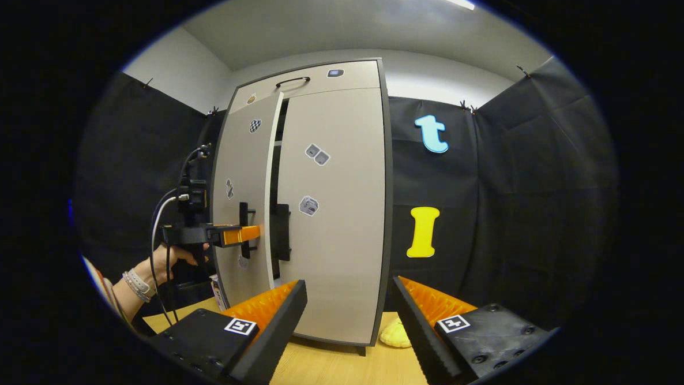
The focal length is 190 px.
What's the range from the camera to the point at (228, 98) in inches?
50.4
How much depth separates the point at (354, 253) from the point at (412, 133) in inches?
20.5
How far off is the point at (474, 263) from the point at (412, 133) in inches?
35.7
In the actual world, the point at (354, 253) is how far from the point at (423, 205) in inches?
24.3
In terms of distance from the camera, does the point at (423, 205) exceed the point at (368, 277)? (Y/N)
Y
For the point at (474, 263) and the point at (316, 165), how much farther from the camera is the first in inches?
14.4
